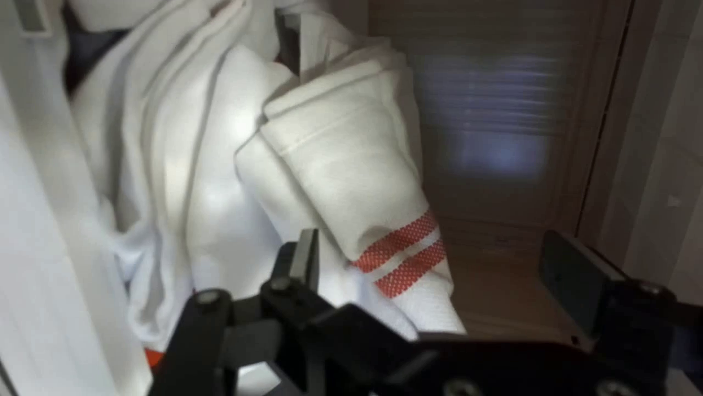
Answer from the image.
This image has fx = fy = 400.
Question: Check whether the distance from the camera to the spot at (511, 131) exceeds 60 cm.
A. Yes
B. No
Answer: B

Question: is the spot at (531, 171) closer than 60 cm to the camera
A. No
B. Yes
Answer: B

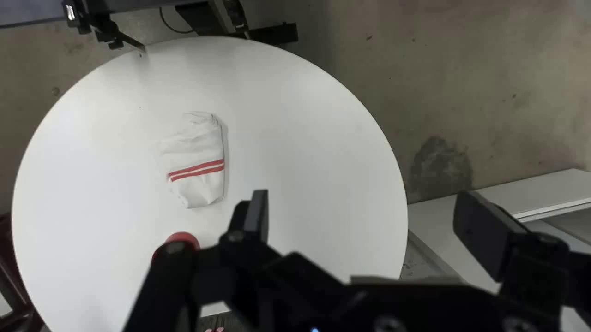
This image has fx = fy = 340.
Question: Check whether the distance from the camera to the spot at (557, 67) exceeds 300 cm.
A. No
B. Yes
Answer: A

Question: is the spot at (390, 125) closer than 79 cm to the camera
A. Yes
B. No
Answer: B

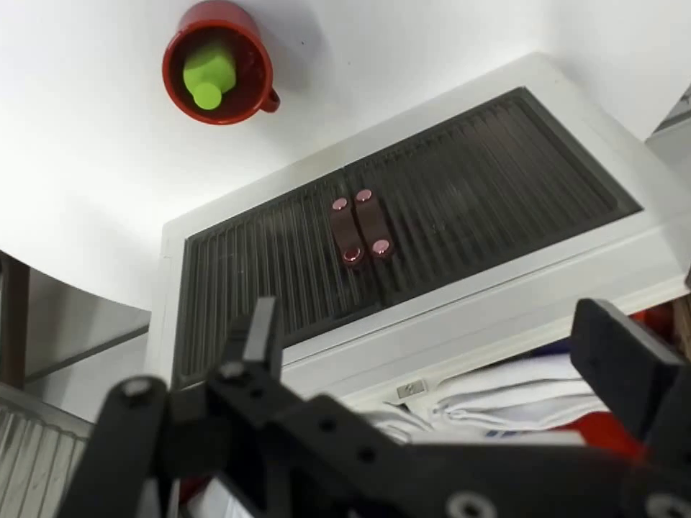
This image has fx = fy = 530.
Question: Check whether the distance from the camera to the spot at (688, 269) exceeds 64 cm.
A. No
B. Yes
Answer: A

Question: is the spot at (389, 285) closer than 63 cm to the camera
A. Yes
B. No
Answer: A

